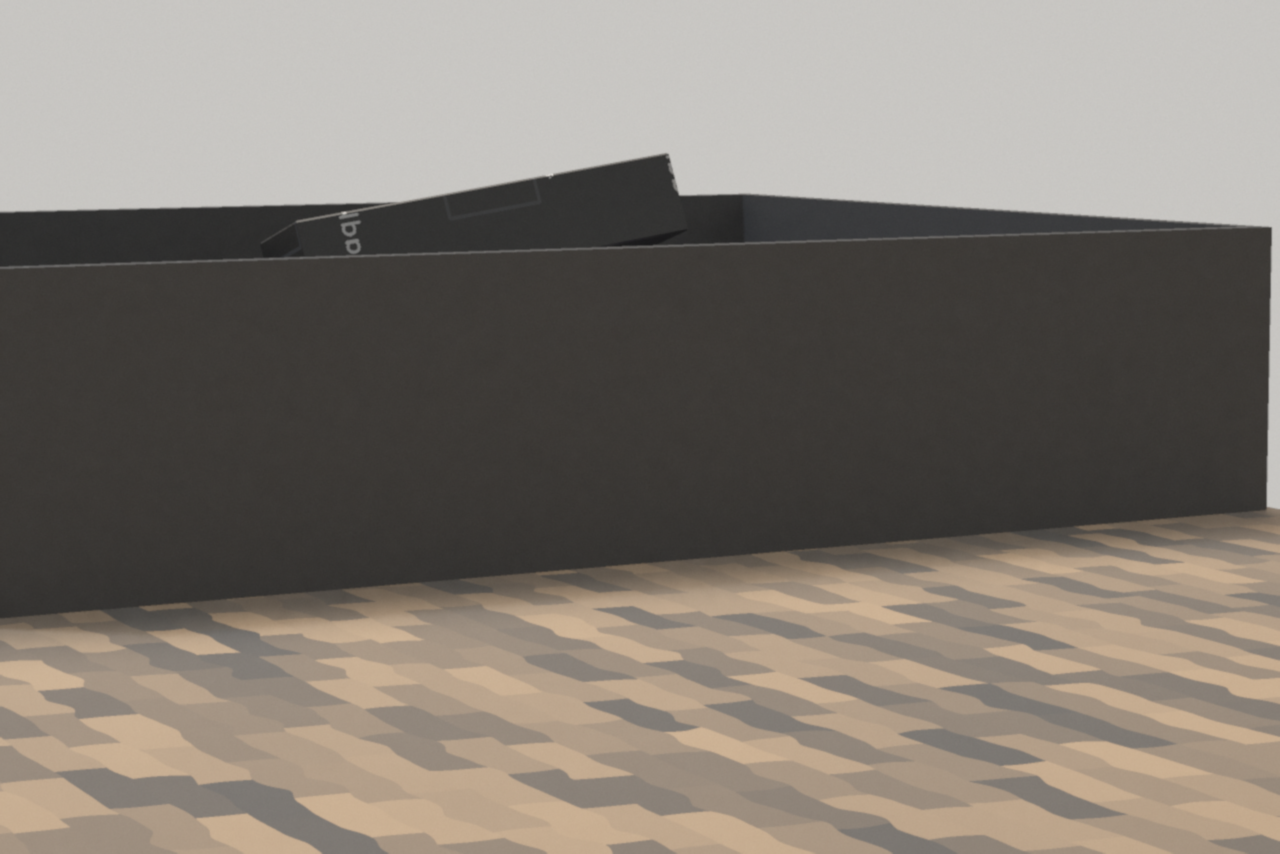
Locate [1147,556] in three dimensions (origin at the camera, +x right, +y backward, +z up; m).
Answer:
(0.196, -1.421, -0.050)

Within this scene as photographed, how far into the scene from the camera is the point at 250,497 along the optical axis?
51.56 inches

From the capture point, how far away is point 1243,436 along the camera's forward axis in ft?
5.091

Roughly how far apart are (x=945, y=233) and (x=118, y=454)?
563 mm

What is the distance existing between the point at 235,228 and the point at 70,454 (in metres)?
0.467

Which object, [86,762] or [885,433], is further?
[885,433]

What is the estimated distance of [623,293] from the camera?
138.4 centimetres

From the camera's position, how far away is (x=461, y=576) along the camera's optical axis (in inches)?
53.47

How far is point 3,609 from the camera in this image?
49.76 inches

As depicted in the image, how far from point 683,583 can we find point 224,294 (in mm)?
199

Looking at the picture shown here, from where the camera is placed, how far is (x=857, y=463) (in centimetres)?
144.8

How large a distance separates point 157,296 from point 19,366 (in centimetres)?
5.6

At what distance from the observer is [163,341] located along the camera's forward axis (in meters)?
1.287

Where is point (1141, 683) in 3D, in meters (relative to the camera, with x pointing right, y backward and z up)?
(0.155, -1.138, -0.079)

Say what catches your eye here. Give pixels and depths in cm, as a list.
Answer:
- box (506, 216): 164.2 cm

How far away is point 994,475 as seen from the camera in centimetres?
148.4

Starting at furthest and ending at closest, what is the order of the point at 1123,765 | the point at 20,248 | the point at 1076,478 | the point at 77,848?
the point at 20,248 → the point at 1076,478 → the point at 1123,765 → the point at 77,848

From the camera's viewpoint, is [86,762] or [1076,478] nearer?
[86,762]
